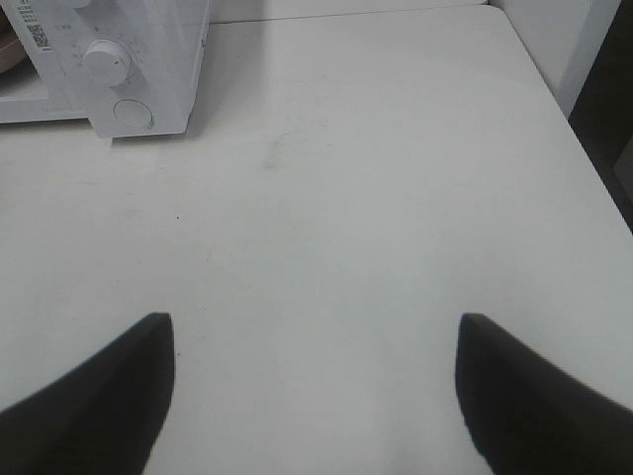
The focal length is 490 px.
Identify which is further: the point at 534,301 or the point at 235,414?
the point at 534,301

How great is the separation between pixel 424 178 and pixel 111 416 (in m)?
0.428

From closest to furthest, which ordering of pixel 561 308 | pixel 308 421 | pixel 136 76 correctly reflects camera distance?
pixel 308 421, pixel 561 308, pixel 136 76

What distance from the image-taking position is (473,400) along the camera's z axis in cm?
11.1

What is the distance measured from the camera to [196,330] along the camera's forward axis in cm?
38.7

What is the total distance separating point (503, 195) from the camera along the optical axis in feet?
1.515

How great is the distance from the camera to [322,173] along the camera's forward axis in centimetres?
49.2

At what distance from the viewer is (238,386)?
1.168 ft

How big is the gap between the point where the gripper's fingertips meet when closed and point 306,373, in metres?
0.252

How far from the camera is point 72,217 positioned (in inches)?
18.50

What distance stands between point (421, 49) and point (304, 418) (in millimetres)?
475

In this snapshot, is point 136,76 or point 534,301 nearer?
point 534,301

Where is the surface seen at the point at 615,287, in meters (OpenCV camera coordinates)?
(0.236, 0.055, 0.394)

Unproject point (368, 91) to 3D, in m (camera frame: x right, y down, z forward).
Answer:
(0.061, -0.148, 0.578)

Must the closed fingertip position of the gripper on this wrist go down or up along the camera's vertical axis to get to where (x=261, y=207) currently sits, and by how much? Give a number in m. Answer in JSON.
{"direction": "up", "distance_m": 0.041}

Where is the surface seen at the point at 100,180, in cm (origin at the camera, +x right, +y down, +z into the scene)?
(-21.8, -3.7, 50.1)

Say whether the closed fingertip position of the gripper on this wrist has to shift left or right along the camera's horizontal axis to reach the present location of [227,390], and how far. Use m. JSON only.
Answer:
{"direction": "left", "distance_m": 0.063}

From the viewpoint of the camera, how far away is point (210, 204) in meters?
0.473

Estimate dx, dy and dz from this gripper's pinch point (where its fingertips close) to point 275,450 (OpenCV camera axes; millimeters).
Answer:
(-27, 122, 206)

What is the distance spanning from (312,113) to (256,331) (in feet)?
0.890

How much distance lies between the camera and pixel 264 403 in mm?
347

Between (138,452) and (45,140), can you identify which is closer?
(138,452)

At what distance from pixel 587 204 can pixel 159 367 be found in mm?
445

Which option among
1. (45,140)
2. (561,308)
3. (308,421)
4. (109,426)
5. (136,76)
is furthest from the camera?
(45,140)

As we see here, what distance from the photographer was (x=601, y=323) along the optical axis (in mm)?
374

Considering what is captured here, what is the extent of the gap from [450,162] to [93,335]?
0.357 metres

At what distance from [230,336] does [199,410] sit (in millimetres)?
57
